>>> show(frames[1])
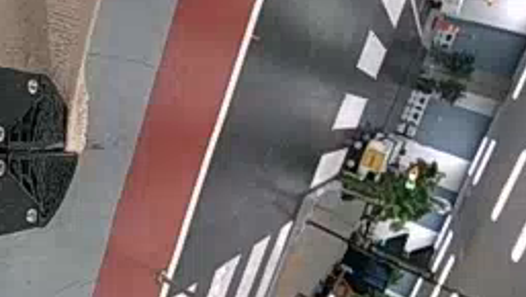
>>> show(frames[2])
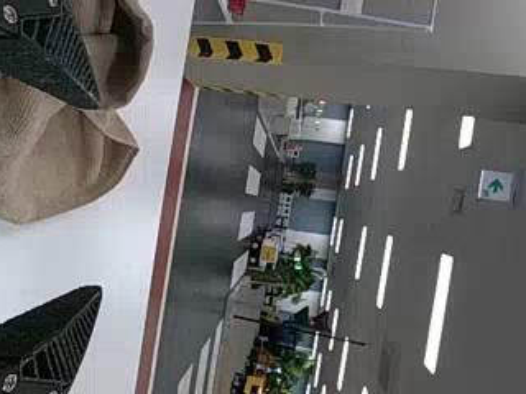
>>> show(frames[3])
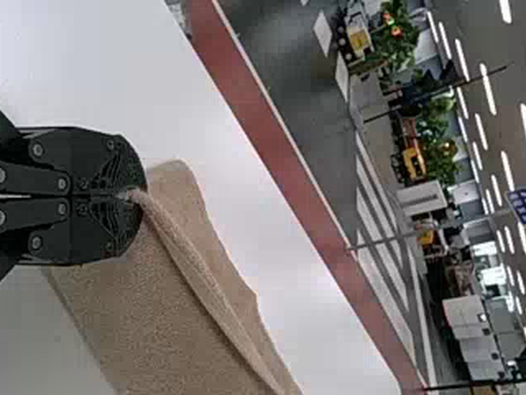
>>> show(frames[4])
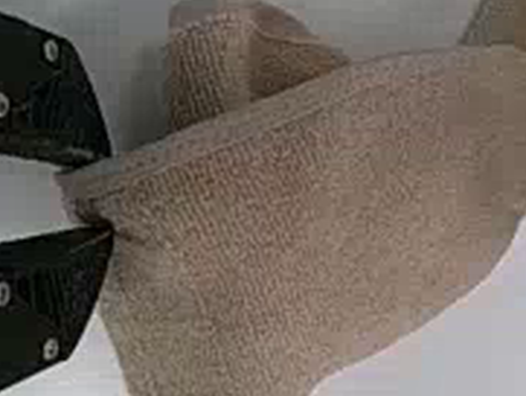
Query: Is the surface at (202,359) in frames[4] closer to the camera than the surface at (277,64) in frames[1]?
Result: Yes
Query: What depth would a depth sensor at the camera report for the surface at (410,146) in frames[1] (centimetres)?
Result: 1379 centimeters
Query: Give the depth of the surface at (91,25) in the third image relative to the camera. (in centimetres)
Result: 36 centimeters
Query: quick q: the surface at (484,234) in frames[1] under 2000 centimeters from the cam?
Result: Yes
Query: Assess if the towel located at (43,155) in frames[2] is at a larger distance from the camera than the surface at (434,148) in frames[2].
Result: No
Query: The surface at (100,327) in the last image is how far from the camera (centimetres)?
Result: 24 centimeters
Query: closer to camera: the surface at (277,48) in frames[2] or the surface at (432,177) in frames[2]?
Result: The surface at (277,48) in frames[2]
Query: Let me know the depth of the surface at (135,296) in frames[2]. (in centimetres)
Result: 57 centimeters
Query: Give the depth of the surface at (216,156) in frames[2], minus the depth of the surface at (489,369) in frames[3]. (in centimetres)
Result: -363 centimeters
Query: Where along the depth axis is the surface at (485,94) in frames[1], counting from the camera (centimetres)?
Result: 1312 centimeters
